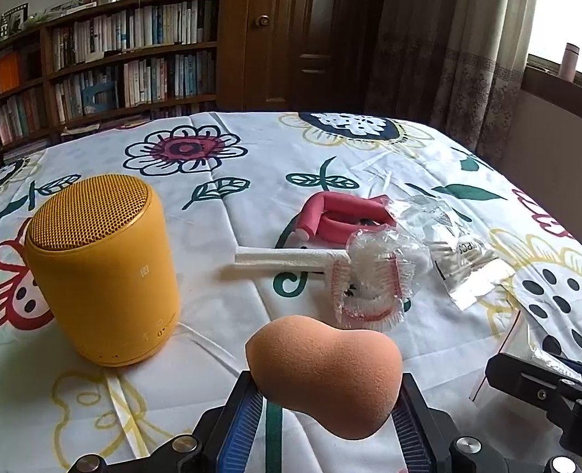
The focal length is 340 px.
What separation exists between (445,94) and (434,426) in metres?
1.53

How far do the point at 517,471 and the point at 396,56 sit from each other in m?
1.74

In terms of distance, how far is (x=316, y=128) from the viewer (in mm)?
456

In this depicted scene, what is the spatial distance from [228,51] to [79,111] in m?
0.75

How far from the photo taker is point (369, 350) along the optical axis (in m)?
0.09

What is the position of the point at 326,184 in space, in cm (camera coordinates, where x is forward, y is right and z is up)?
(32.3, 3.4, 5.1)

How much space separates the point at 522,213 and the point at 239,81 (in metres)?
1.56

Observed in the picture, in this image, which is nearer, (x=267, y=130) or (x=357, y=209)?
(x=357, y=209)

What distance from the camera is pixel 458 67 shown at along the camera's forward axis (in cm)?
118.1

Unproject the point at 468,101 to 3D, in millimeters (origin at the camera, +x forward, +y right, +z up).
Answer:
(1153, 691, 577)

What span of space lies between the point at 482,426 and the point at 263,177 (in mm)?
275

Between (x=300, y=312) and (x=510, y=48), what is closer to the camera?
(x=300, y=312)

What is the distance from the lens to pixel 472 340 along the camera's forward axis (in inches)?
7.13

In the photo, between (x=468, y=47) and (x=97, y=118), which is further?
(x=97, y=118)

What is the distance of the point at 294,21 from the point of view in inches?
59.03

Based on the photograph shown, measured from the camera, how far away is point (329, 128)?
0.46 meters

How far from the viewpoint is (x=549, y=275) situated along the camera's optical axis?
24.1cm

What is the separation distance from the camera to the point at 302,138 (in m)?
0.42

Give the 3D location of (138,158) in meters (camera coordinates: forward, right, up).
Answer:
(0.362, -0.180, 0.097)

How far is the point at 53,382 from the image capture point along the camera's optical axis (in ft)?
0.46

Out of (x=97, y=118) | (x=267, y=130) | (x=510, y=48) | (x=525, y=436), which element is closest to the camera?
(x=525, y=436)

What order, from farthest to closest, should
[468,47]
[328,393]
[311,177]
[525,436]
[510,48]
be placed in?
1. [468,47]
2. [510,48]
3. [311,177]
4. [525,436]
5. [328,393]

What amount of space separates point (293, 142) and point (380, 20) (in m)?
1.51
